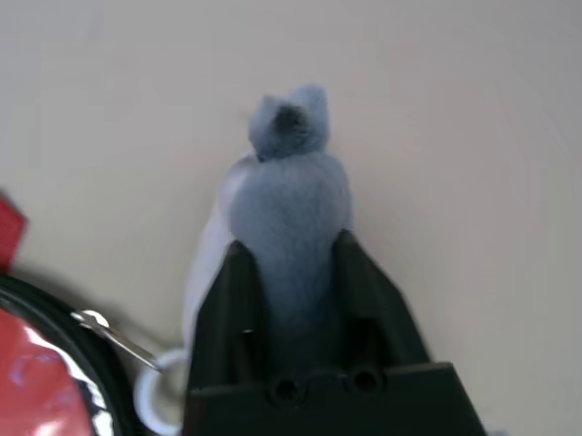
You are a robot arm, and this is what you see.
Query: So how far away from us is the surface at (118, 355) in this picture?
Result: Looks like 6.6 in.
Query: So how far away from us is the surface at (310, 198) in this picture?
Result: Looks like 4.7 in.
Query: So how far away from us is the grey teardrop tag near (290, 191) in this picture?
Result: Looks like 4.7 in.
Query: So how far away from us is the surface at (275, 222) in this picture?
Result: Looks like 4.7 in.
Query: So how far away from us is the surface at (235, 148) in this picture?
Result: Looks like 7.0 in.
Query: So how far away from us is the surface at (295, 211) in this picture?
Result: Looks like 4.7 in.
